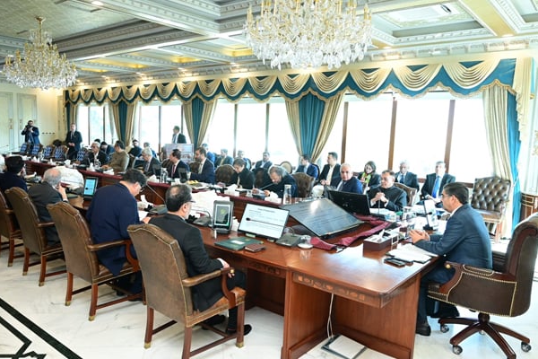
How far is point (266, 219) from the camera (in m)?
3.319
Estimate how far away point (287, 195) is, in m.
5.154
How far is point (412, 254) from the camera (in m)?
2.969
